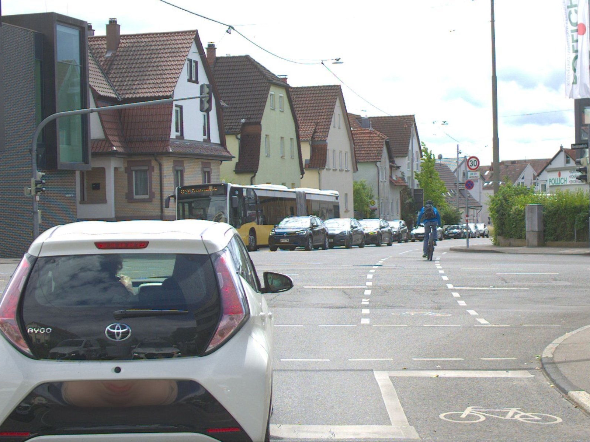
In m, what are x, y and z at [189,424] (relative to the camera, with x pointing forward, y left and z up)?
(6.40, 0.53, -1.03)

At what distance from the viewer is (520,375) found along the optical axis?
470 inches

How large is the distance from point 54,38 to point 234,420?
45613 mm

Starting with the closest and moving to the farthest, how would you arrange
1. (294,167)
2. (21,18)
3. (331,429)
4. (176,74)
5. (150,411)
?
(150,411) < (331,429) < (21,18) < (176,74) < (294,167)

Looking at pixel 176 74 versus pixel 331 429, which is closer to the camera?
pixel 331 429

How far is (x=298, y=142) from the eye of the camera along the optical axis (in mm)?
79760

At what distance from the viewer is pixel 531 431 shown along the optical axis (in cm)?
893

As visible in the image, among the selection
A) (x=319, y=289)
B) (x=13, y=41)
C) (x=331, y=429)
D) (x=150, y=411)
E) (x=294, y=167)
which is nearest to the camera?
(x=150, y=411)

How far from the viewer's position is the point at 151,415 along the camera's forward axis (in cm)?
642

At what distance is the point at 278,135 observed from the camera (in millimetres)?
76085

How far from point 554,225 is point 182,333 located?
136 feet

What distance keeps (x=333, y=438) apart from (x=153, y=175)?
53.5 metres

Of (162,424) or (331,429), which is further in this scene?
(331,429)

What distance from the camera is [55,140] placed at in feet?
166

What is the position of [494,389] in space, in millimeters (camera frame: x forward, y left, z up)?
(11115, -1761, -1477)

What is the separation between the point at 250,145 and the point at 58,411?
67806 millimetres

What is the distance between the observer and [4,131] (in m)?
45.6

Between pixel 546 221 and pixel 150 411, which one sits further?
pixel 546 221

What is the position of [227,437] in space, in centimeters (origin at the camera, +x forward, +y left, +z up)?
(638, 34, -109)

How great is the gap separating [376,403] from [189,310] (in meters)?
3.80

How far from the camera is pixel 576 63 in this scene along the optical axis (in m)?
52.1

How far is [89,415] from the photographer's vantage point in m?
6.54

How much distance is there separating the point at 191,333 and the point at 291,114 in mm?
72187
